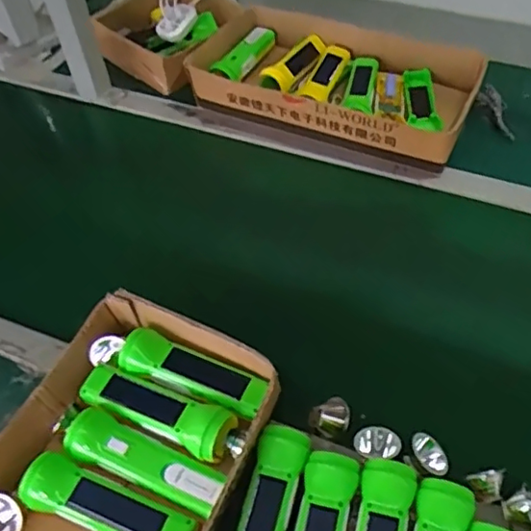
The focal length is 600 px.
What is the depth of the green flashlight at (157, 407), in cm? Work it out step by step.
Edges: (85, 378), (225, 449)
Real size ≈ 15.6 cm
Apparent size = √((225 − 85)² + (449 − 378)²) = 157 px
Depth = focal length × real size ÷ apparent size = 600 × 15.6 ÷ 157 = 59.6 cm
